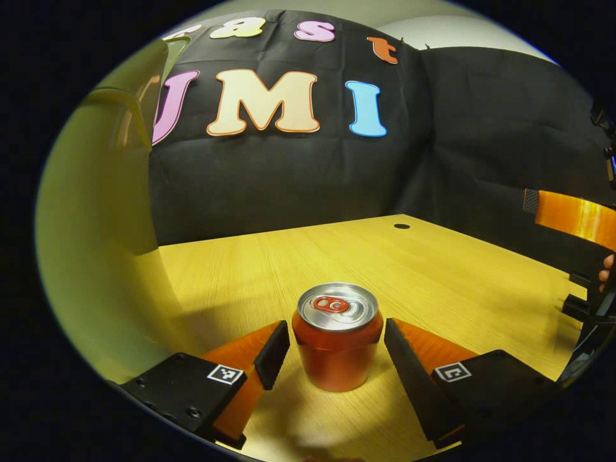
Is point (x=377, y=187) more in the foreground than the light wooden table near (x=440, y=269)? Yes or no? No.
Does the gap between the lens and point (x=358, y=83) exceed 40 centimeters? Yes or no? Yes.
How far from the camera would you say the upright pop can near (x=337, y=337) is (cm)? 9.4 centimeters.
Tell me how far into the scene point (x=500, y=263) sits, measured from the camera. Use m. 0.306 meters.
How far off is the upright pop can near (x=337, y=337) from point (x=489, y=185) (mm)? 848 millimeters.
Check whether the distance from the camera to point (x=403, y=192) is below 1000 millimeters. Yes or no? Yes.
